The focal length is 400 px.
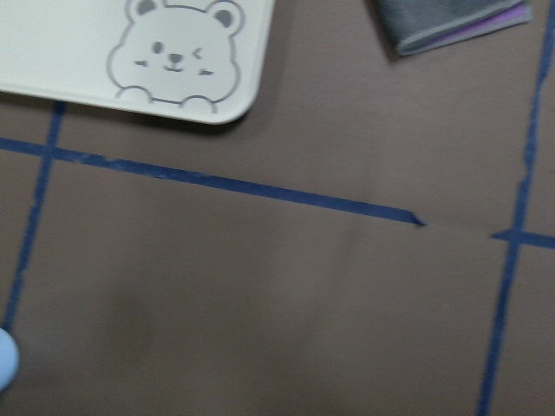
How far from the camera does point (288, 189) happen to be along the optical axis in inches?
13.09

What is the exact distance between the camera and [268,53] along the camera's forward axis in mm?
340

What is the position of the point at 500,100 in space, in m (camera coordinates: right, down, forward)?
(0.184, -0.089, 0.332)

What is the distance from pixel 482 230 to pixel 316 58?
0.198m

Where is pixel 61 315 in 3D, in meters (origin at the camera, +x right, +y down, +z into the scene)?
(-0.180, 0.090, 0.331)

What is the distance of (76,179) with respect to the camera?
13.28 inches

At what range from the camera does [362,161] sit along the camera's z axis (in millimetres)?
332

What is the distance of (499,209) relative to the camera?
32.7 cm

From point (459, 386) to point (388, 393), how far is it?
0.187ft

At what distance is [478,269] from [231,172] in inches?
8.53

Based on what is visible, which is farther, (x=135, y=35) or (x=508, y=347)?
(x=135, y=35)

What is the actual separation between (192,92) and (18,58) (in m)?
0.155

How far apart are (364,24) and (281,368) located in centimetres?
29.4

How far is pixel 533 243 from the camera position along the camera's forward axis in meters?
0.324

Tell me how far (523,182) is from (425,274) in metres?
0.110

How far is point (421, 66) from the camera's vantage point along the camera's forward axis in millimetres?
336

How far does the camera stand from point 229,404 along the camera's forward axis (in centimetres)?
32.4

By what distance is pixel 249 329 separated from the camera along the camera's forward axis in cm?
32.7

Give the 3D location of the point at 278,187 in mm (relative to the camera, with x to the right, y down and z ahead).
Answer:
(0, -16, 333)
